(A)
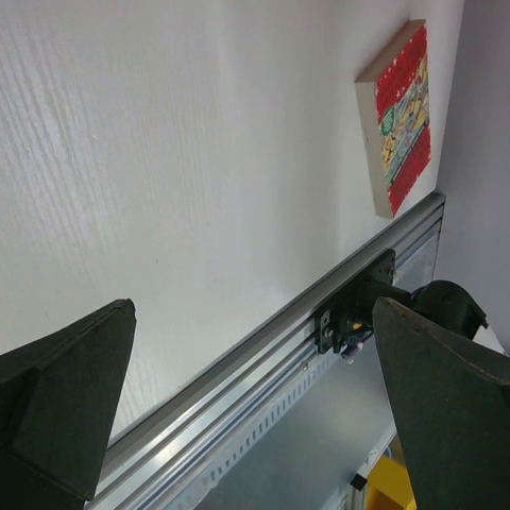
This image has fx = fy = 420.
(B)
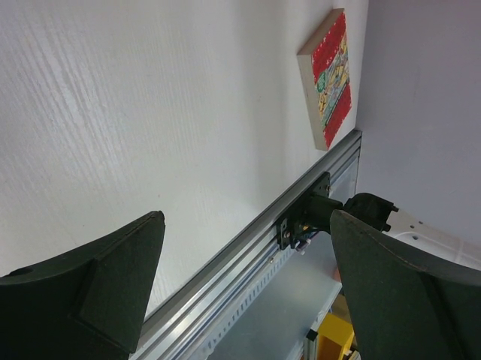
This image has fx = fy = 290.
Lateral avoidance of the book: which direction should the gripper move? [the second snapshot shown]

left

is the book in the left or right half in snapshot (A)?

right

